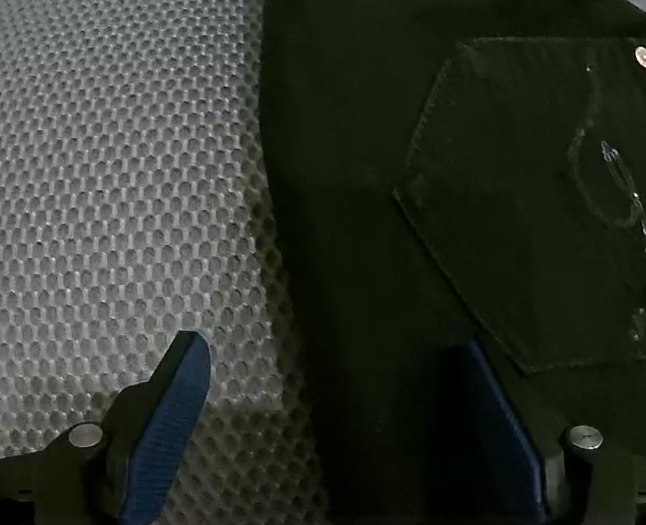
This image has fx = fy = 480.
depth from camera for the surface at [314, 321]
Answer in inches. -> roughly 4.6 inches
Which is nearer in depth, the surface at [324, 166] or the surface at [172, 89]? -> the surface at [324, 166]
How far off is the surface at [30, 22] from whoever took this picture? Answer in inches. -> roughly 5.9 inches
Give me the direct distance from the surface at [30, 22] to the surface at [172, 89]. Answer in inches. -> roughly 3.0 inches
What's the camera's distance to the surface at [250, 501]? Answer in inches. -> roughly 4.5 inches
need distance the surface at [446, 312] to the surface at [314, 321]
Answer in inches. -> roughly 1.3 inches
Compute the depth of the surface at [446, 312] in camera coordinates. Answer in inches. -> roughly 4.6 inches
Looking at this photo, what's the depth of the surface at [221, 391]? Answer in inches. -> roughly 4.9 inches
